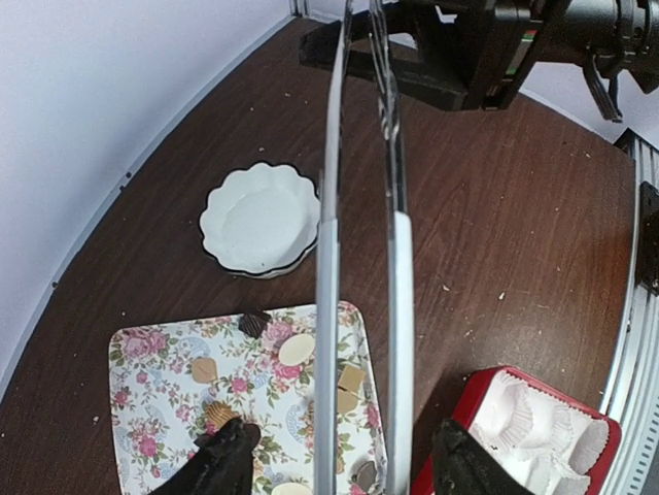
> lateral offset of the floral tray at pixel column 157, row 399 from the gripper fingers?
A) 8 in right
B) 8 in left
B)
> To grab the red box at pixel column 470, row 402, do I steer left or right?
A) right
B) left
A)
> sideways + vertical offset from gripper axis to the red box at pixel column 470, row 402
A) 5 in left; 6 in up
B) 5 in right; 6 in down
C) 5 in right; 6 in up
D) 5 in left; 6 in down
B)
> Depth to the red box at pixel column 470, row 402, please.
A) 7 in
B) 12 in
B)
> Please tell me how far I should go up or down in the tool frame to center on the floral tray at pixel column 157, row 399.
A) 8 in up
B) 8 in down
B)
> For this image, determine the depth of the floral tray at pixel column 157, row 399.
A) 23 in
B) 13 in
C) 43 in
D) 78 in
B)
